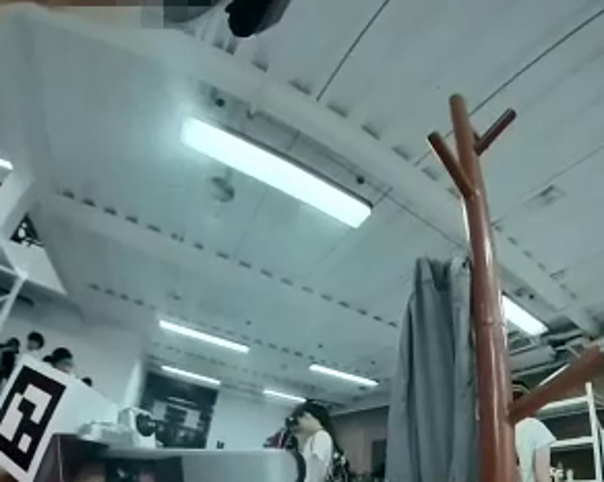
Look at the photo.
<question>What is the distance between the rack near x=480, y=332 and the garment near x=433, y=371, measured point to point? Tell me briefly.</question>
<answer>Around 0.07 m, point to point.</answer>
<question>Let me check the distance from point x=509, y=193 to point x=410, y=360. Tell me briefly.</question>
<answer>They're about 2.16 m apart.</answer>
<question>Please tell me the depth of the rack near x=480, y=332 as seen from the camera. Tell me briefly.</question>
<answer>Maybe 0.25 m.</answer>
<question>Give an estimate of the distance between point x=487, y=435 and point x=191, y=400. Tell me briefly.</question>
<answer>Close to 5.65 m.</answer>
